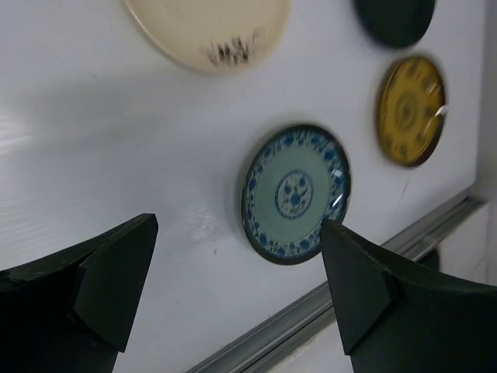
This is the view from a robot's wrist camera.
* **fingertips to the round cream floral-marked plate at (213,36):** 18.2 centimeters.
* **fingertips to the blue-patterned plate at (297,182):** 19.4 centimeters.
